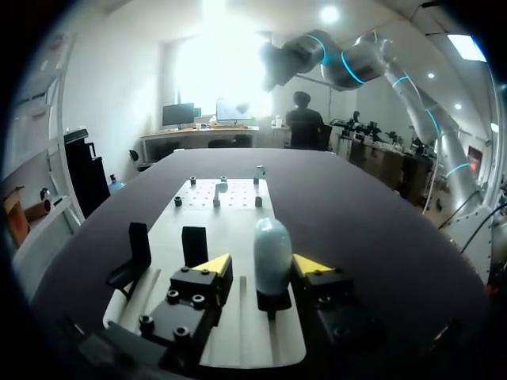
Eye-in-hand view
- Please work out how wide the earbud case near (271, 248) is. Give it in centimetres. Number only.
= 2.2
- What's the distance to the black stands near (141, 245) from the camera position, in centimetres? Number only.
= 11.9
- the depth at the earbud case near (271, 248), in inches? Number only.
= 3.6
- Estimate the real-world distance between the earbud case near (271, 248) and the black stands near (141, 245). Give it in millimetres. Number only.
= 121
